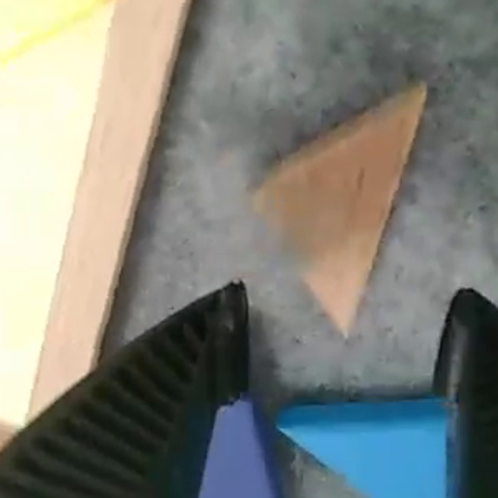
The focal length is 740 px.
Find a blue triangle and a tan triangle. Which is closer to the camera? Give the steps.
Blue triangle: pixel (386, 447), depth ≈ 15.0 cm
Tan triangle: pixel (328, 199), depth ≈ 12.8 cm
Compare the depths: 12.8 < 15.0
Closer to the camera: tan triangle
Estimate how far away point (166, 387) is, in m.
0.102
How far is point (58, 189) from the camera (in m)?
0.132
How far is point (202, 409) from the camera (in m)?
0.106
